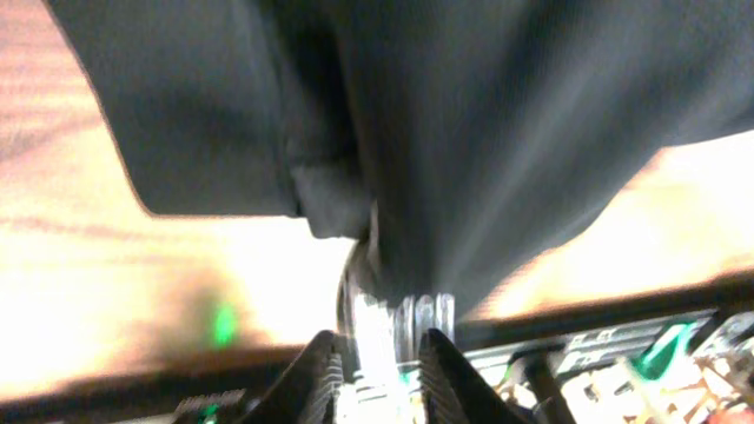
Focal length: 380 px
Q: relative position of the black garment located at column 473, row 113 wrt fingertips in gripper coords
Roughly is fine.
A: 4 cm to the right, 4 cm up, 9 cm forward
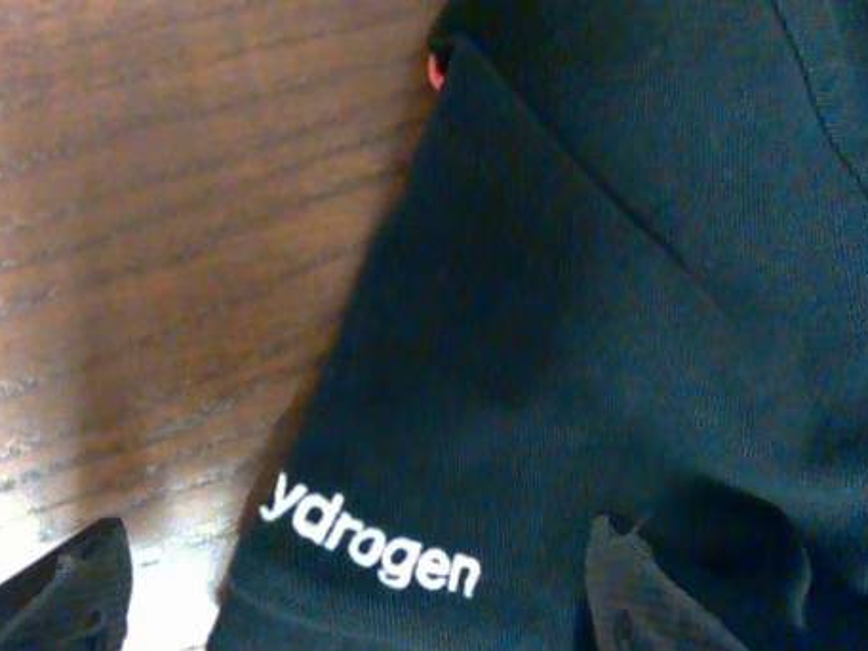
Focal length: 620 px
Q: relative position of the black garment located at column 653, row 345 wrt fingertips in gripper coords
Roughly is fine.
A: 6 cm to the right, 2 cm up, 4 cm forward
